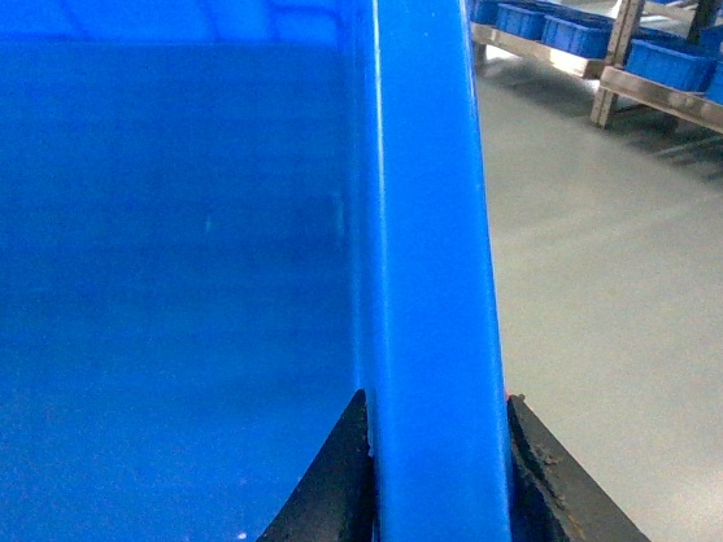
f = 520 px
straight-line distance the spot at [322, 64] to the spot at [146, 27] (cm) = 8.8
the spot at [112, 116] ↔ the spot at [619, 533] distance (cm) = 27.1
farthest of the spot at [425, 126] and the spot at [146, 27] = spot at [146, 27]
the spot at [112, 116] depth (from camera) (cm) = 25.9
